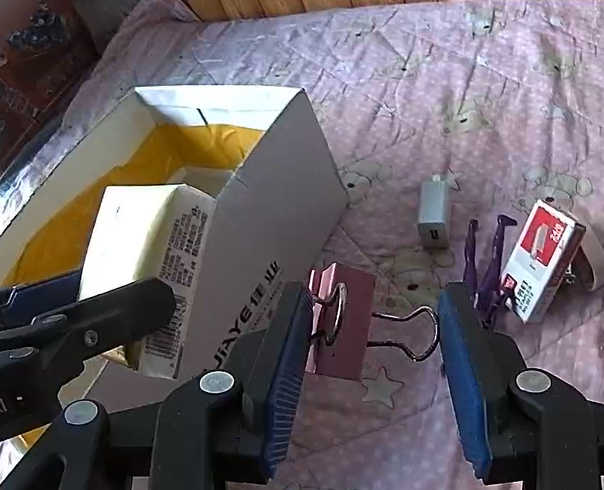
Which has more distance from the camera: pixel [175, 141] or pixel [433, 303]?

Pixel [175, 141]

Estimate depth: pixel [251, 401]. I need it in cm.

8.1 centimetres

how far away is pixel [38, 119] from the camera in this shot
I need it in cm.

84.9 centimetres

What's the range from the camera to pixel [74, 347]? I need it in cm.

12.9 centimetres

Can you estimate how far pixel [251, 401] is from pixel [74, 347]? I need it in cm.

7.8 centimetres

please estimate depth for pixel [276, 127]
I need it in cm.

30.1 centimetres

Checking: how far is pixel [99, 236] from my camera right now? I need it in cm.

18.6 centimetres

